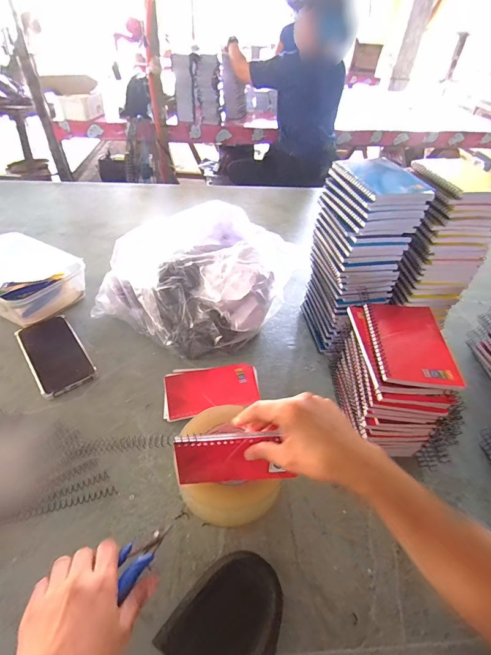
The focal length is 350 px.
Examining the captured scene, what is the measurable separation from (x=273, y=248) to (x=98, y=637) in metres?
0.575

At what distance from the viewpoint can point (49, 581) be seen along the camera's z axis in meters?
0.304

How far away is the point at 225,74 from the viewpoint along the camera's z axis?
192.6 centimetres

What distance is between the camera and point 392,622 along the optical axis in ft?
1.129

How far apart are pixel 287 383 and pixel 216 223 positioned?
34.2 cm

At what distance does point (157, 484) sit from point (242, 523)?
0.381ft

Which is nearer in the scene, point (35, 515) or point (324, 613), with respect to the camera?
point (324, 613)

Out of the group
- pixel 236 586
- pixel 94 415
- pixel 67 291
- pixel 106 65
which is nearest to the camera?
pixel 236 586

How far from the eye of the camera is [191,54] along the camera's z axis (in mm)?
1692

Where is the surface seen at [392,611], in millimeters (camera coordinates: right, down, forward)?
(149, 287, 351)

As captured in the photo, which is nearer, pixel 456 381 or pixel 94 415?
pixel 456 381

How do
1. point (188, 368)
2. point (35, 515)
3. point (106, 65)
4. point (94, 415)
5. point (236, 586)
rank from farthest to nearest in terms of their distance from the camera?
point (106, 65) → point (188, 368) → point (94, 415) → point (35, 515) → point (236, 586)

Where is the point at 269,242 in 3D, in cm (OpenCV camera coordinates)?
(4.6, -16.2, 66.2)

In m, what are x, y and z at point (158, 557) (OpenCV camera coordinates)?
(-0.094, 0.250, 0.377)

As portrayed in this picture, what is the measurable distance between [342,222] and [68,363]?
18.65 inches

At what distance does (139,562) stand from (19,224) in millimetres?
917

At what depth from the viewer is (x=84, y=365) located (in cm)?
55.8

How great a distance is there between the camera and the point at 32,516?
1.296 ft

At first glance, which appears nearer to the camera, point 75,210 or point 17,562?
point 17,562

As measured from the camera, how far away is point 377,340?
1.320 feet

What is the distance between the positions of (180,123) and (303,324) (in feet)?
5.608

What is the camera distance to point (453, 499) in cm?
44.1

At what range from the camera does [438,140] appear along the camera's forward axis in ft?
6.876
